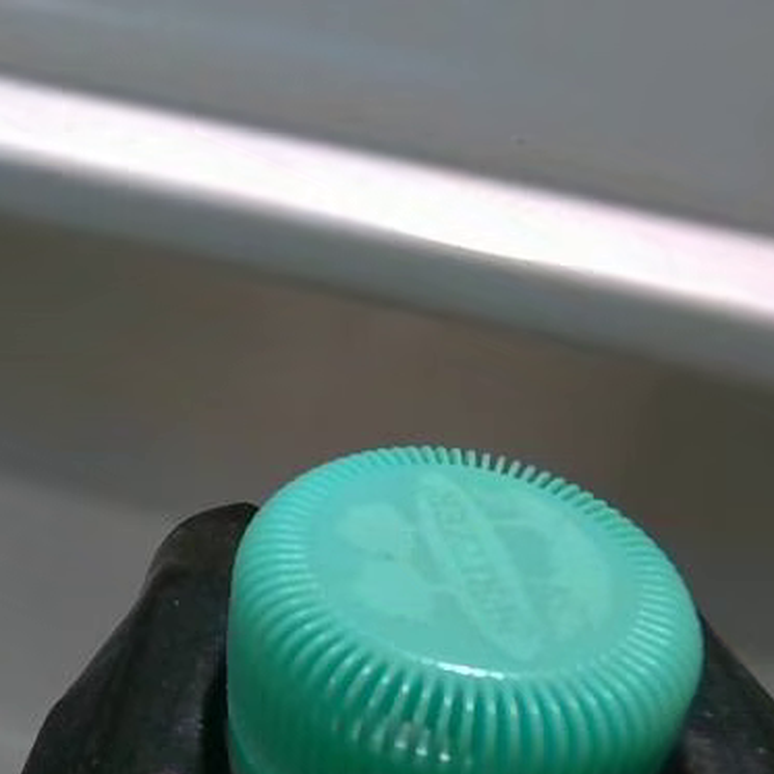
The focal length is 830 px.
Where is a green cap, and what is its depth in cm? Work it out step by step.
Position in the image: (463, 648)
Endpoints: (233, 595), (663, 760)
Apparent size = √((663 - 233)² + (760 - 595)²) = 461 px
Real size ≈ 3.3 cm
Depth = focal length · real size / apparent size = 830 · 3.3 / 461 = 5.9 cm
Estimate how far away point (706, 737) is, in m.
0.061
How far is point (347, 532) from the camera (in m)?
0.064
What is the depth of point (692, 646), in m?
0.063
